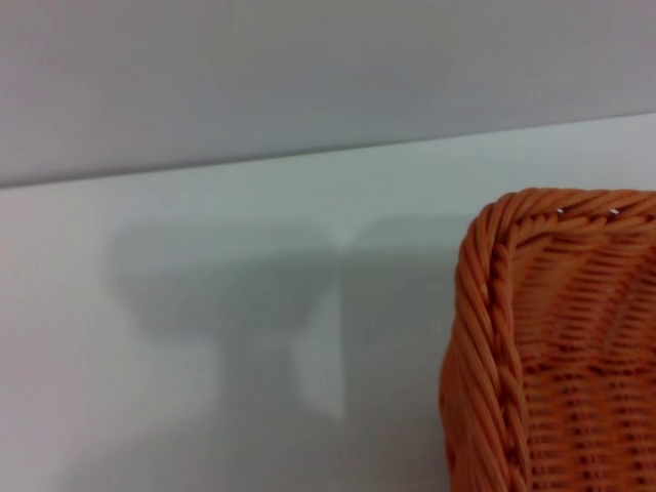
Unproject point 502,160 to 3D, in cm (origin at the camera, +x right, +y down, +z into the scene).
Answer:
(10.5, -5.1, 36.4)

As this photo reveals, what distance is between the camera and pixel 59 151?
306 millimetres

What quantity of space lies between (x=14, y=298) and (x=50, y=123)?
0.293 feet

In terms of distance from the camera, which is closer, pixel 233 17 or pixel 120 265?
pixel 233 17

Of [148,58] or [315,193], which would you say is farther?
[315,193]

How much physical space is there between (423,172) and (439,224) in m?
0.033

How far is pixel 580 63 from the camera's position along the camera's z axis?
1.054 feet

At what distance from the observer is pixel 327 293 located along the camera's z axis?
323mm

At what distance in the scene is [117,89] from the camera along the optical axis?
27.2cm

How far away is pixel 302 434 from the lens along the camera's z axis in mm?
295

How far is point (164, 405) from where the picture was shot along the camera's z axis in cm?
29.5

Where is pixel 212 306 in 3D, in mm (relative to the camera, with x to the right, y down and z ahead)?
(-55, 30, 316)

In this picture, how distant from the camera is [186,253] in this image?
0.326 metres

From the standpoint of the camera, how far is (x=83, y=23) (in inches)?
9.20

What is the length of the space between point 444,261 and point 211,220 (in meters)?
0.127

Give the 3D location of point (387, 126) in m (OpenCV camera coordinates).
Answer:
(0.036, -0.067, 0.341)

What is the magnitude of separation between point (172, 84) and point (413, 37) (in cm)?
10.8

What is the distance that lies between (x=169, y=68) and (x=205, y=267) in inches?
4.11

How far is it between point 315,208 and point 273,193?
25 mm

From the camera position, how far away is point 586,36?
11.83 inches
